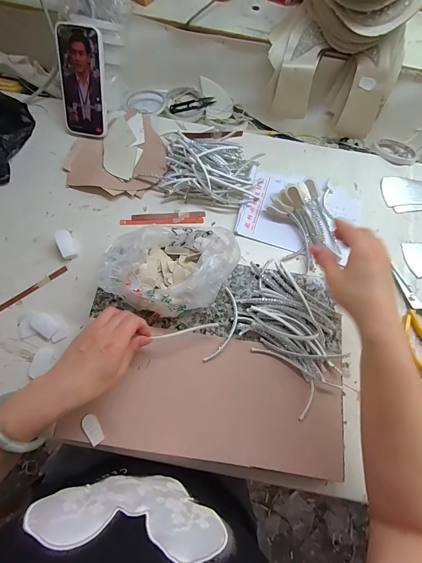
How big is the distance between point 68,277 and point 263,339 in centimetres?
33.0

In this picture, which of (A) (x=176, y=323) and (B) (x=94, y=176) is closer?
(A) (x=176, y=323)

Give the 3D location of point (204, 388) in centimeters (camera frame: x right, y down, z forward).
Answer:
(-0.9, 15.1, 39.5)

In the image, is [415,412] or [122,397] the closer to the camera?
[415,412]

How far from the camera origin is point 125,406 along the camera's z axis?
37.7 cm

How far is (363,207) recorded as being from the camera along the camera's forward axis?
52.6 cm

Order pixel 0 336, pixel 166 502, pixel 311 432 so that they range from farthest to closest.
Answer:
pixel 0 336 → pixel 311 432 → pixel 166 502

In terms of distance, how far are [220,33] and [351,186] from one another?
0.40 m

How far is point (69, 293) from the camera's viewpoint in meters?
0.45

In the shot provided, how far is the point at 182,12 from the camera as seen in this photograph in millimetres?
549

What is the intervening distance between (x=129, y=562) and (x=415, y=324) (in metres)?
0.48

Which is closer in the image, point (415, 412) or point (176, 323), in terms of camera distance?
point (415, 412)

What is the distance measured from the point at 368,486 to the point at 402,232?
418mm

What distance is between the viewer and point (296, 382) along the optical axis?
0.39 metres

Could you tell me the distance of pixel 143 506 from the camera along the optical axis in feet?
0.78

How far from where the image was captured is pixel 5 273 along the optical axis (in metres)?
0.46

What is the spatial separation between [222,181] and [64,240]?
28.7 cm

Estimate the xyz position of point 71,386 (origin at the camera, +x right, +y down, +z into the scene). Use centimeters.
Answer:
(-14.7, 11.1, 29.2)

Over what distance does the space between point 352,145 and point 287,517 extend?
3.778 ft

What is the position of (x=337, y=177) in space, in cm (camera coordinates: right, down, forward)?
(25.1, -20.5, 55.0)

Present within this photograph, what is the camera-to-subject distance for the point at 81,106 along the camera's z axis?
52.9cm

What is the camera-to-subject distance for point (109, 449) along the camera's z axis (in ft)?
1.19

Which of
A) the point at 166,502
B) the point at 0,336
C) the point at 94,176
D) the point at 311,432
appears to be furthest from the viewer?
the point at 94,176
